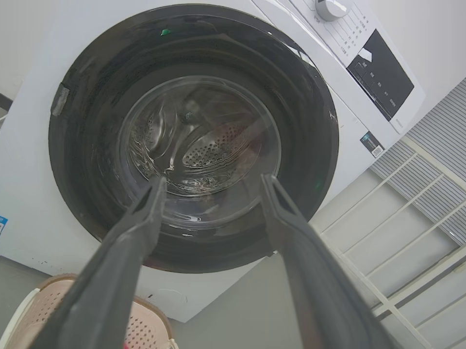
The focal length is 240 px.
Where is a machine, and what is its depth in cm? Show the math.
Position in the image: (210, 93)
Endpoints: (32, 67), (336, 193)
Apparent span = sqrt((336 - 32)^2 + (193 - 67)^2) = 329 px
Real span: about 60.5 cm
Distance from the camera = focal length * real span / apparent span = 240 * 60.5 / 329 = 44.1 cm
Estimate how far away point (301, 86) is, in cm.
36.5
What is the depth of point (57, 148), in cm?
38.7
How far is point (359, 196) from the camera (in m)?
1.537
